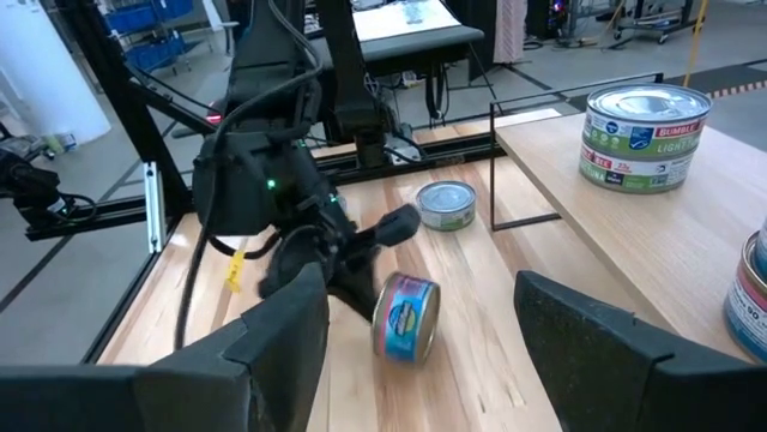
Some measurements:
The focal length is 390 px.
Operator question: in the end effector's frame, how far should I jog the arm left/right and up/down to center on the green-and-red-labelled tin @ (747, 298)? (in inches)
6.5 inches right / 1.8 inches down
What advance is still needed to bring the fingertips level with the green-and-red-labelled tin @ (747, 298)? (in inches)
~2.7 inches
